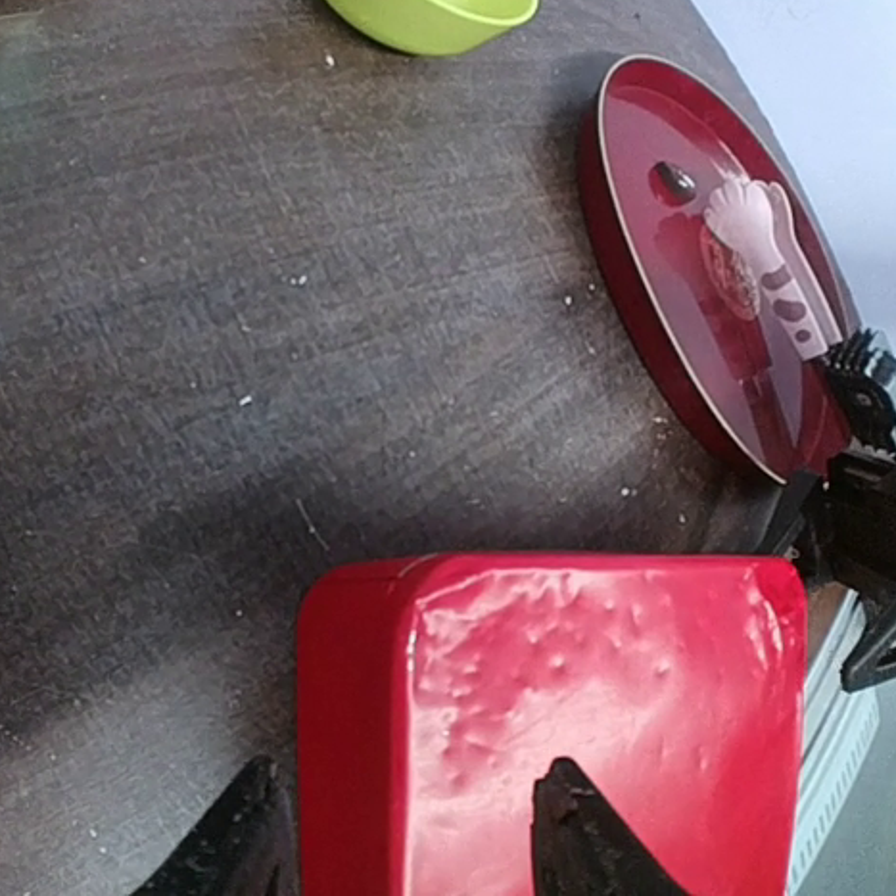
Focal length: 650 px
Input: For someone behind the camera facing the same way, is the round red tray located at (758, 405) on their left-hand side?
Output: no
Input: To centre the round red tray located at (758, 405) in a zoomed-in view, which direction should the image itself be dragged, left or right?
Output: left
